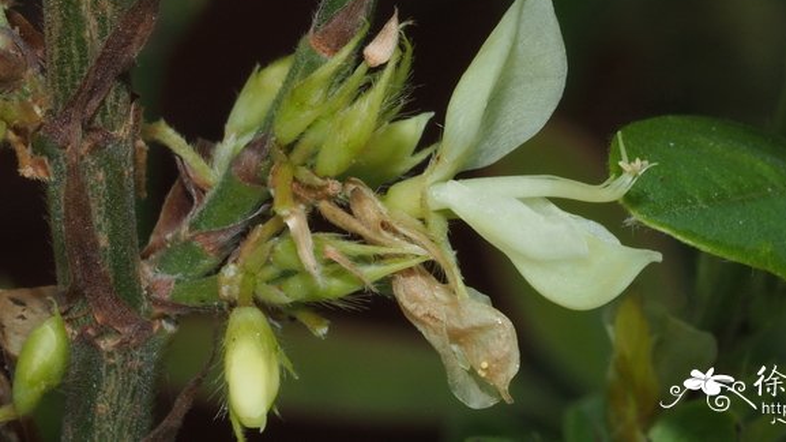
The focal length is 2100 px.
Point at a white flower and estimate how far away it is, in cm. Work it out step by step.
Location: (525, 201)
Opposite edges: (489, 37), (574, 307)
Span in pixels = √((574 - 489)² + (307 - 37)²) = 283 px
Real span ≈ 1.2 cm
Depth = focal length · real span / span in pixels = 2100 · 1.2 / 283 = 8.9 cm
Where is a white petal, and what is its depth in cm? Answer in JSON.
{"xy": [549, 244], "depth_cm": 8.4}
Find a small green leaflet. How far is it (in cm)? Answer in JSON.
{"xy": [759, 203], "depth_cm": 8.8}
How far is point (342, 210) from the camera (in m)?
0.085
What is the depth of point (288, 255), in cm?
8.5
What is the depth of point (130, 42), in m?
0.084
